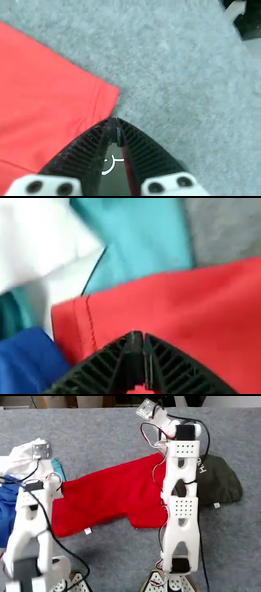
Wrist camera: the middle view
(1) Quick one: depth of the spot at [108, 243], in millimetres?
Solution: It's about 174 millimetres away.
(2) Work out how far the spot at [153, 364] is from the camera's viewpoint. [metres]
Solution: Roughly 0.111 metres.
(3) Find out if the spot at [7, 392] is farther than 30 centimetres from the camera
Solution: No
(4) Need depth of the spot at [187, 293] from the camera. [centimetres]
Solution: Around 15.4 centimetres.
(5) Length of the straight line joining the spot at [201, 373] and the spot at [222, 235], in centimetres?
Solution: About 9.0 centimetres, straight-line.
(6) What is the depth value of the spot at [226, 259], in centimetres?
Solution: Somewhere near 17.0 centimetres.
